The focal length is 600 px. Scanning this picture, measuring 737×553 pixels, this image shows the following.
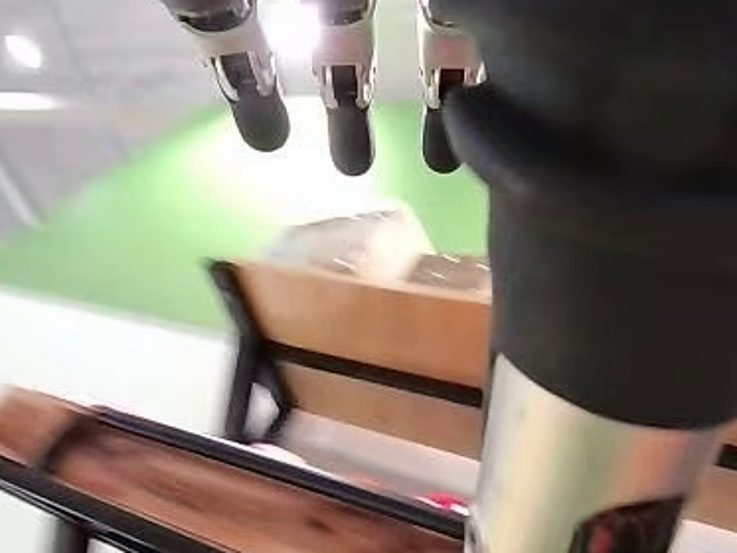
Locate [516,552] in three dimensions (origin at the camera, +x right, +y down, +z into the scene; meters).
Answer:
(0.026, 0.049, 0.101)

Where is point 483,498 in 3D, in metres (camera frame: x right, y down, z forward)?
(0.021, 0.041, 0.107)

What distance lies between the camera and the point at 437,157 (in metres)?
0.181

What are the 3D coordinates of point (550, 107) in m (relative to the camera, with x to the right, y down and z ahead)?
(0.021, -0.019, 0.067)

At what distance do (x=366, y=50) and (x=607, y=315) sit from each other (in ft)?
0.398

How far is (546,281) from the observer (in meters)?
0.079

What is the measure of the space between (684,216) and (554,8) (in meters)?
0.025

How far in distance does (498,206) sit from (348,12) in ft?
0.293

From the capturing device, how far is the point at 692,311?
0.069 meters

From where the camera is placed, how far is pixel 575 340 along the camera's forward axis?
8.2 centimetres

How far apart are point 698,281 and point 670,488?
0.041 metres

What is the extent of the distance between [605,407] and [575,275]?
0.023 meters

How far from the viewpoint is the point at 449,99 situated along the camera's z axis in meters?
0.081

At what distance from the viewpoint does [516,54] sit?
0.211 ft

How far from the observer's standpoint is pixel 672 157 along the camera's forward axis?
0.059m

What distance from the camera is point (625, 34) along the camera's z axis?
0.180 ft

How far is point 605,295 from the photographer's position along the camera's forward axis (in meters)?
0.074

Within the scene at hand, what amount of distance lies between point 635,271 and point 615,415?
0.027m
